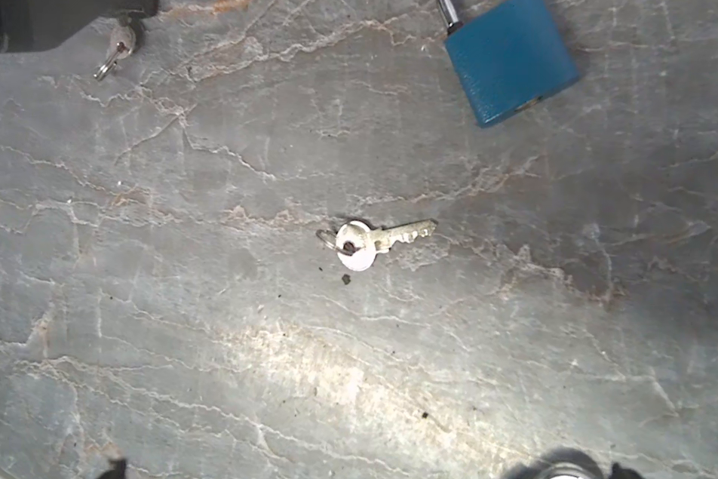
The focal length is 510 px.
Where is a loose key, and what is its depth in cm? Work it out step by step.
Position in the image: (371, 243)
Edges: (336, 252), (431, 220)
Size in the image = sqrt((431 - 336)^2 + (252 - 220)^2) = 100 px
True size ≈ 4.2 cm
Depth = focal length * true size / size in the image = 510 * 4.2 / 100 = 21.4 cm
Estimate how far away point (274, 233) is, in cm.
22.8
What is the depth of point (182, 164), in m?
0.244
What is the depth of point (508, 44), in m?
0.182
